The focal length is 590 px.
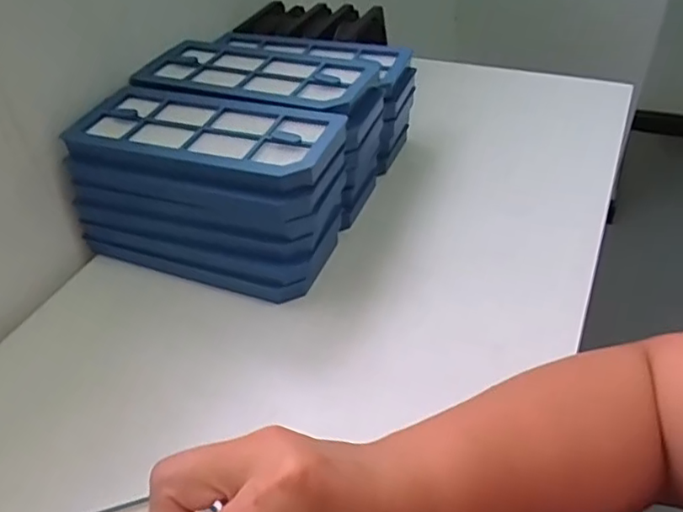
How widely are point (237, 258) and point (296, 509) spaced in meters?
0.270

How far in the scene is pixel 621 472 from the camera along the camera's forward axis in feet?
0.974

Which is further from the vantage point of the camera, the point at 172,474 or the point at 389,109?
the point at 389,109

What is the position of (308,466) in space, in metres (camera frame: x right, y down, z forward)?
(-0.012, 0.077, 0.217)

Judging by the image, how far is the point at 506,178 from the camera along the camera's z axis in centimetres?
87.7

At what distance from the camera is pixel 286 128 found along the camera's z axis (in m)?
0.446

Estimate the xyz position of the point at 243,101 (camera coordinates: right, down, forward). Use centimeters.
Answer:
(-7.9, -12.6, 48.0)

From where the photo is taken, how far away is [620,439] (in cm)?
29.7

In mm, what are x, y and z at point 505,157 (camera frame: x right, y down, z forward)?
(233, -141, 838)

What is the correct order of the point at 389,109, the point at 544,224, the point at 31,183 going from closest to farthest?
the point at 31,183 < the point at 389,109 < the point at 544,224

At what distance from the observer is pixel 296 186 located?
40.8 cm

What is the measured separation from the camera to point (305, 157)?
1.334 feet

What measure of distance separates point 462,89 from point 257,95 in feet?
1.156

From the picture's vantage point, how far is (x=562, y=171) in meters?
0.854

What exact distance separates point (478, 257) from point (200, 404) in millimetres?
512

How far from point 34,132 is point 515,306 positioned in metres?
0.841

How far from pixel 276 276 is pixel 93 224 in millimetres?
171

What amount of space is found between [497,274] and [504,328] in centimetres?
11.9

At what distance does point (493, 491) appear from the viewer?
0.276m

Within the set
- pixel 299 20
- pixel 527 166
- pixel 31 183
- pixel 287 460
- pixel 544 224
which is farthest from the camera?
pixel 544 224

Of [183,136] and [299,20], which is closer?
[183,136]

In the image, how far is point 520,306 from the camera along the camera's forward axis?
105.6cm

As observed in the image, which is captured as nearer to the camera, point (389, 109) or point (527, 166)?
point (389, 109)
